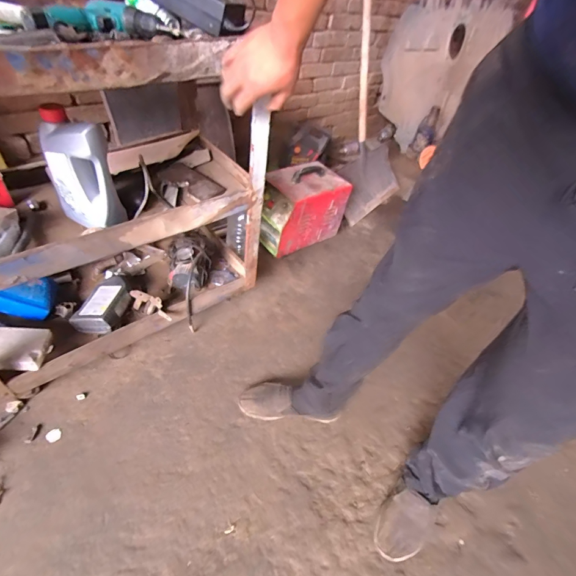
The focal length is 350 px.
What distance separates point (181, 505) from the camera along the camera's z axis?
2.468ft

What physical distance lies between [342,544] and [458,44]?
2.78m

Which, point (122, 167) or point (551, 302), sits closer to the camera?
point (551, 302)

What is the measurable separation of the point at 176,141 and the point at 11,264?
55.3 centimetres

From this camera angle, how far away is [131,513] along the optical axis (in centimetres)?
72.0

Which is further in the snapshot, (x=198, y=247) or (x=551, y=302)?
(x=198, y=247)

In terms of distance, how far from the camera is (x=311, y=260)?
1.43m

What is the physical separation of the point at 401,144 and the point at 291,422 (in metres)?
2.14

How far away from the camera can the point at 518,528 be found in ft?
2.87

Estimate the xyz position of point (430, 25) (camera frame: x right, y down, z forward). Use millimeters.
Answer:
(842, -1554, 2138)

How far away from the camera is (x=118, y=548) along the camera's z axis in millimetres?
676

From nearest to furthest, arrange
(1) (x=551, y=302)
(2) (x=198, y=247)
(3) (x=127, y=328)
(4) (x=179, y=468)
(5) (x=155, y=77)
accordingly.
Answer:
(1) (x=551, y=302) < (5) (x=155, y=77) < (4) (x=179, y=468) < (3) (x=127, y=328) < (2) (x=198, y=247)

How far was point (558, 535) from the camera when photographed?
3.071 ft

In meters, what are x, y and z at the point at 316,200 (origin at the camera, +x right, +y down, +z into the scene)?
(0.100, -0.318, 1.296)

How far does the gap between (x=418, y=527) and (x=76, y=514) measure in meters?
0.73

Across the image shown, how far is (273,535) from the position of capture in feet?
2.46

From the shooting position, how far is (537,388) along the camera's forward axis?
1.561ft

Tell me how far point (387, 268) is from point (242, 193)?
40.4 centimetres

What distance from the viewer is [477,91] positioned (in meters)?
0.50

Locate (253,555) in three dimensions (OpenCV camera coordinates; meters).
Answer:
(-0.071, 0.550, 0.718)

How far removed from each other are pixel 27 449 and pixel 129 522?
276mm

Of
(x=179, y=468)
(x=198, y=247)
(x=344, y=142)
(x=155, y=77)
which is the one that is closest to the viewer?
(x=155, y=77)
